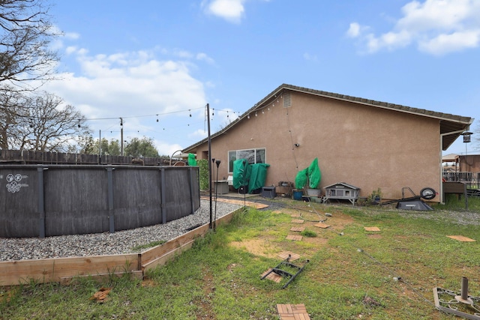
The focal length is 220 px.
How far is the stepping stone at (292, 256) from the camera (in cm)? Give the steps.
Endpoints: (277, 254), (300, 257)
True size ≈ 36.3 cm
Size in the image = √((300 - 277)² + (257 - 254)²) = 23 px
Depth = focal length × true size / size in the image = 220 × 36.3 / 23 = 347.2 cm
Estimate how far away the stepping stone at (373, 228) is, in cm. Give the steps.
Endpoints: (364, 229), (380, 229)
True size ≈ 35.7 cm
Size in the image = 380 - 364 = 16 px
Depth = focal length × true size / size in the image = 220 × 35.7 / 16 = 490.9 cm
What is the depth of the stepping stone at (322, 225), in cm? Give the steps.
Endpoints: (315, 223), (329, 227)
True size ≈ 34.6 cm
Size in the image = √((329 - 315)² + (227 - 223)²) = 15 px
Depth = focal length × true size / size in the image = 220 × 34.6 / 15 = 507.5 cm
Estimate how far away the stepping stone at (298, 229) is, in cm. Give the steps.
Endpoints: (290, 229), (304, 229)
True size ≈ 32.8 cm
Size in the image = 304 - 290 = 14 px
Depth = focal length × true size / size in the image = 220 × 32.8 / 14 = 515.4 cm
